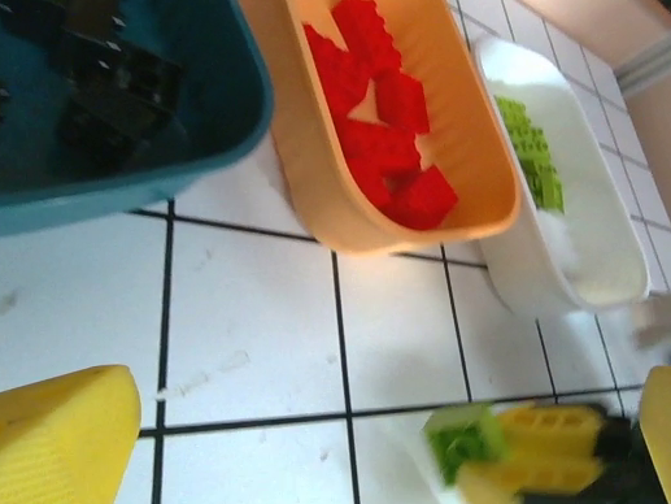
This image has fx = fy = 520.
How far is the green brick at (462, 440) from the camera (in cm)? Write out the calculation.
Physical size ≈ 3.5 cm
Endpoints: (432, 452), (498, 426)
Size in pixels = sqrt((498 - 432)^2 + (452 - 426)^2) = 71 px
Depth = focal length * physical size / size in pixels = 520 * 3.5 / 71 = 25.6 cm
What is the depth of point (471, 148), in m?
0.38
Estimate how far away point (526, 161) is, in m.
0.48
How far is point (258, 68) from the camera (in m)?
0.25
